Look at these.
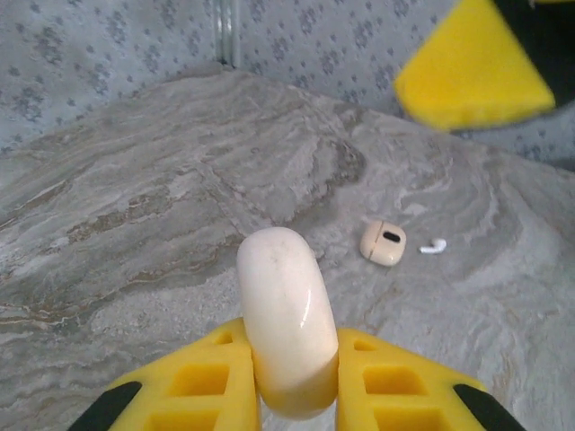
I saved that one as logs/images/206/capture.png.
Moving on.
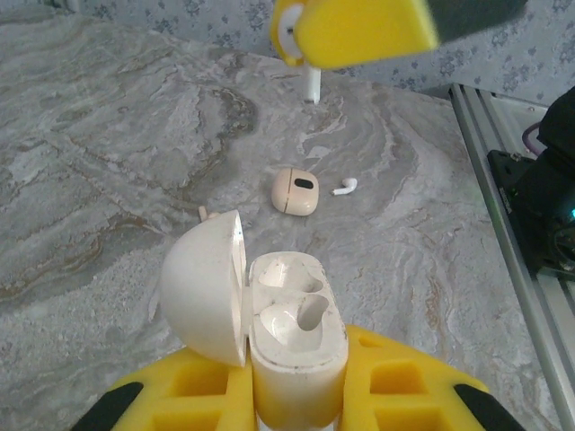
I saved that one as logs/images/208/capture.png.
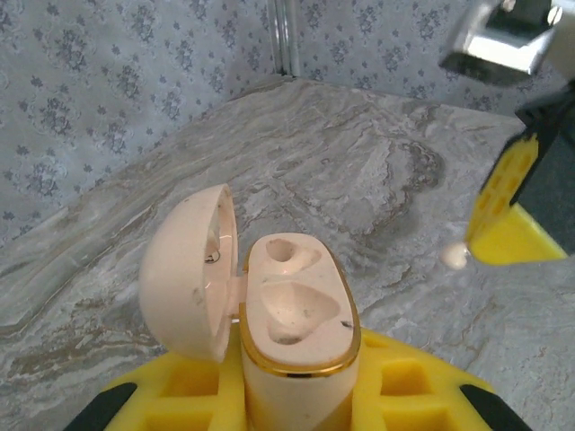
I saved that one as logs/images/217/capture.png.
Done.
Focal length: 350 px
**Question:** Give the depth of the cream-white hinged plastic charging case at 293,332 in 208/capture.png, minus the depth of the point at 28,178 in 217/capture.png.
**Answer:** -14.7 inches

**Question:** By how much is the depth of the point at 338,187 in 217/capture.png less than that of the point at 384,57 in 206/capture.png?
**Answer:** 7.0 inches

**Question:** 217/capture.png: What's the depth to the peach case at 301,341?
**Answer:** 2.3 inches

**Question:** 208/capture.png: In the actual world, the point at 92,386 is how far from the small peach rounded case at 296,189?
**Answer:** 8.6 inches

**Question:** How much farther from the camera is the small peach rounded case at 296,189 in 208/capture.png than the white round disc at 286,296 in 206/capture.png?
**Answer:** 10.2 inches

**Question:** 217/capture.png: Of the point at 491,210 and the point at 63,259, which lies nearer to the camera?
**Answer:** the point at 491,210

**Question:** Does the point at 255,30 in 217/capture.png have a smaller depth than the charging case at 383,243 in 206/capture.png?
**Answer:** no

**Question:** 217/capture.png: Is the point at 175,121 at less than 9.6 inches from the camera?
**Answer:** no

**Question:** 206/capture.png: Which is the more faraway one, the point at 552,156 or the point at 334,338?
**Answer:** the point at 552,156

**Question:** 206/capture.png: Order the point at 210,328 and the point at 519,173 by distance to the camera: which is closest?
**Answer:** the point at 210,328

